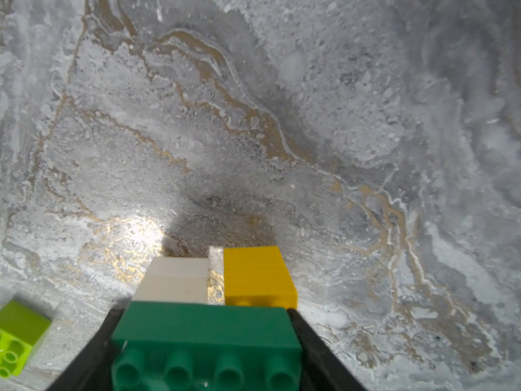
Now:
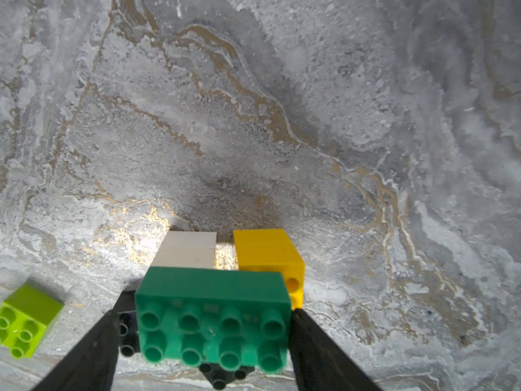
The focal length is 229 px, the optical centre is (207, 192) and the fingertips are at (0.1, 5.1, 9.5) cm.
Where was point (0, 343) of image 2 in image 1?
out of view
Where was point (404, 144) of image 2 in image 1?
[415, 160]
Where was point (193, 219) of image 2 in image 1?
[182, 239]
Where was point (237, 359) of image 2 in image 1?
out of view
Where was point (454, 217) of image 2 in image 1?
[469, 239]
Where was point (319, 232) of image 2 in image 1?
[318, 254]
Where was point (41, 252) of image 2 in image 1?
[26, 270]
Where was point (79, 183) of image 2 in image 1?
[60, 201]
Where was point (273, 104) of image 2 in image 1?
[267, 117]
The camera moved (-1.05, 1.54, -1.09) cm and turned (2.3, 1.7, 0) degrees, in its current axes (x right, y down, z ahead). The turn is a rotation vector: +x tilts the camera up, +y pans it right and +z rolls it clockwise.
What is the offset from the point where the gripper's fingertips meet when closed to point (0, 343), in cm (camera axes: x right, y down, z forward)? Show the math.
In image 1: out of view, so can't triangulate
Depth ≈ 14.6 cm
Right of the camera ≈ -13.2 cm
Down from the camera ≈ 9.0 cm
Offset = (right, down, depth) − fingertips = (-13.2, 9.0, 14.6) − (0.1, 5.1, 9.5) = (-13.3, 3.9, 5.1) cm
Between the fingers? no
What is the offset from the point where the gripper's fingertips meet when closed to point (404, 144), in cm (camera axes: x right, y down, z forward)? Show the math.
In image 1: (415, 160)
Lens distortion: small
With the camera's turn undone = (415, 160) rotated by (-2.3, -1.7, 0) degrees = (402, 170)
Parallax in y = 170 − 144 = 26 px
Pixels from centre = 170 − 192 = -22 px
Depth = (focal length × move down − pixels from centre × move ahead) ÷ parallax = (229 × 1.54 − (-22) × (-1.09)) ÷ 26 = (352.66 − 23.98) ÷ 26 = 328.68 ÷ 26 = 12.6 cm
Right of the camera ≈ 10.9 cm
Down from the camera ≈ -2.5 cm
Offset = (right, down, depth) − fingertips = (10.9, -2.5, 12.6) − (0.1, 5.1, 9.5) = (10.8, -7.6, 3.1) cm
Between the fingers? no
